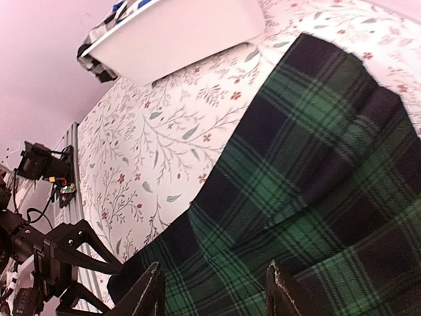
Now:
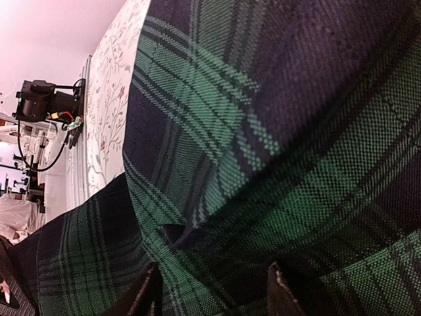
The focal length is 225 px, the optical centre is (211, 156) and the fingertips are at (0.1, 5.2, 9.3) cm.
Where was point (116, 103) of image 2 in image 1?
[116, 185]
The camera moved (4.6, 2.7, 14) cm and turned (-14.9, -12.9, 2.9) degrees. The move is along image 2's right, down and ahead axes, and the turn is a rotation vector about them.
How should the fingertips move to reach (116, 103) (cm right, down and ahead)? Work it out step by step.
In image 1: (116, 185)
Lens distortion: significant, but it mostly cancels in the depth
With the camera's turn undone = (116, 185) rotated by (14.9, 12.9, -2.9) degrees = (172, 129)
Parallax in x = 172 - 116 = 56 px
Pixels from centre = 172 - 211 = -39 px
Depth = (focal length * move right - pixels from centre * move ahead) / parallax = (225 * 4.6 - (-39) * 14) / 56 = (1035 - (-546)) / 56 = 1581 / 56 = 28.2 cm
Right of the camera ≈ -13.0 cm
Down from the camera ≈ -7.3 cm
From the fingertips = (right, down, depth) - fingertips = (-13.0, -7.3, 28.2) - (0.1, 5.2, 9.3) = (-13.1, -12.5, 18.9) cm
Between the fingers? no
